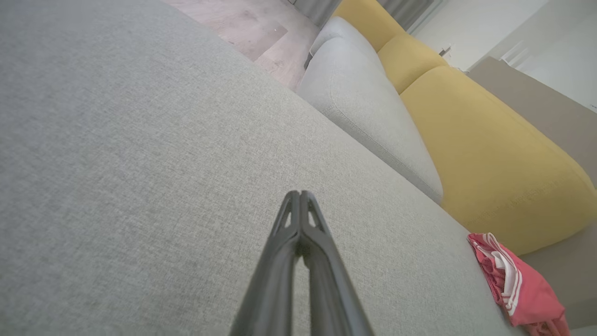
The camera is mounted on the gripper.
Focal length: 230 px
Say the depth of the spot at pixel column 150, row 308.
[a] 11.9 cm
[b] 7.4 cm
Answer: a
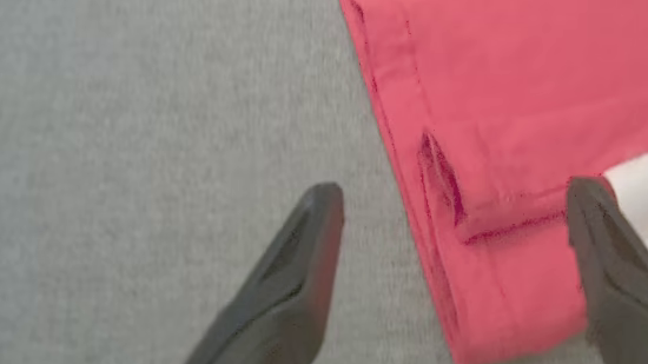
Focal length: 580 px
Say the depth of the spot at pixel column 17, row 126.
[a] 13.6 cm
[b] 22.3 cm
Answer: b
